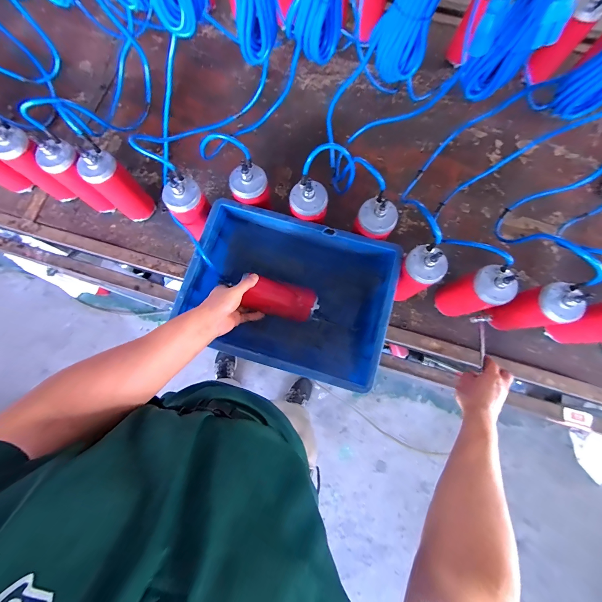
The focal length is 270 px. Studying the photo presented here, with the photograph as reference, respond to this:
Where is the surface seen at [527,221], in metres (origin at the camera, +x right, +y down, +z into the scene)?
(0.573, -0.201, 0.685)

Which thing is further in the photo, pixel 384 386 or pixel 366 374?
pixel 384 386

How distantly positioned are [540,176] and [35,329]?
7.420 ft

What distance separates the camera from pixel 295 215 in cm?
56.0

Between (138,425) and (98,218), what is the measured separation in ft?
2.113

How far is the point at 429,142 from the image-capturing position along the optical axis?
75.9 cm

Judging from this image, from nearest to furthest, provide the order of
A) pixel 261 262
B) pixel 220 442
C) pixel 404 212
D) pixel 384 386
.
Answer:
1. pixel 220 442
2. pixel 261 262
3. pixel 404 212
4. pixel 384 386

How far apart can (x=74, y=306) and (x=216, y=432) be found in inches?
62.86

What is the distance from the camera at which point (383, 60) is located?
1.326ft

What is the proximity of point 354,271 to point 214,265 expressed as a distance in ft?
1.009

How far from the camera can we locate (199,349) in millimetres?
457

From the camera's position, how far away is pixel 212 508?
0.786ft

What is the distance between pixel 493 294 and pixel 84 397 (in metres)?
0.646

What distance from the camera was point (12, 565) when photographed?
0.504ft

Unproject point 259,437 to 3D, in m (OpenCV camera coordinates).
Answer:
(-0.061, 0.200, 0.396)

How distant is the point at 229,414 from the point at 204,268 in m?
0.290

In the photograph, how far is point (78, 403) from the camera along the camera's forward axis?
0.319m

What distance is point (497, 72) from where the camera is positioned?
38.3cm

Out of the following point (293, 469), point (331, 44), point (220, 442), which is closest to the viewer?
point (220, 442)

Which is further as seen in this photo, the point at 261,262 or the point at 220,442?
the point at 261,262

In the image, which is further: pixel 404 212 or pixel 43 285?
pixel 43 285

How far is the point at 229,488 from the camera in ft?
0.904

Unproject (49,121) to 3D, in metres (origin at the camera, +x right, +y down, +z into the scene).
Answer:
(-0.689, -0.492, 0.741)
